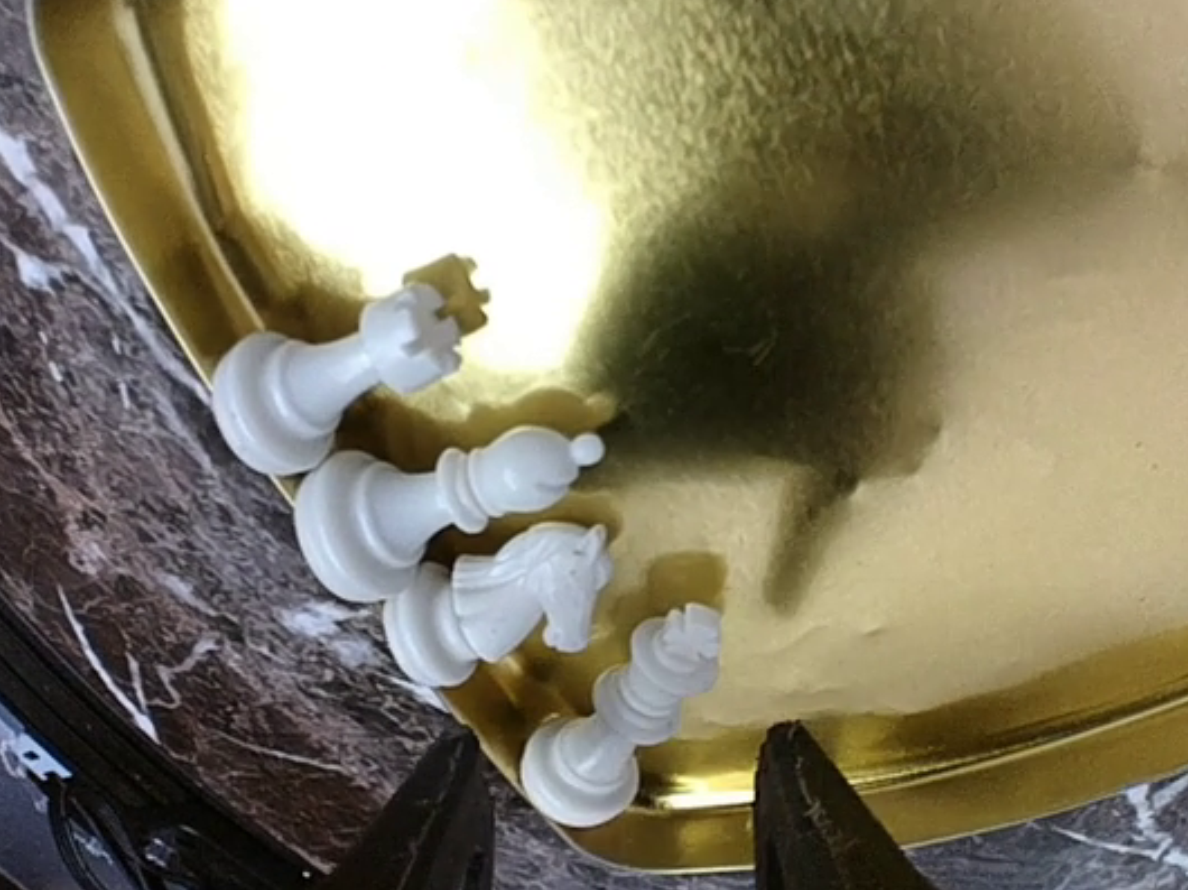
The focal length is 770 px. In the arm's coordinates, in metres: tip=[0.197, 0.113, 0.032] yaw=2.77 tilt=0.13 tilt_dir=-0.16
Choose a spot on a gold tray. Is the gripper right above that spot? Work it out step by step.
Gold tray: pixel (888, 178)
Going straight down, the gripper lands at: (631, 712)
Error right in the image ≈ 0.025 m
Error up in the image ≈ 0.073 m
Image right, in the arm's axes = (cos(yaw), sin(yaw)) = (cos(2.77), sin(2.77)) = (-0.932, 0.363)
Image up, in the arm's axes = (-sin(yaw), cos(yaw)) = (-0.363, -0.932)
Move = error right × image right + error up × image up = 0.025 × (-0.932, 0.363) + 0.073 × (-0.363, -0.932) = (-0.050, -0.059) m
New position = tip + move = (0.197, 0.113) + (-0.050, -0.059) = (0.147, 0.054) m
Length of the move = √((-0.050)² + (-0.059)²) = 0.077 m
Lined up (within 0.02 m)? 0.077 ≥ 0.02, so no
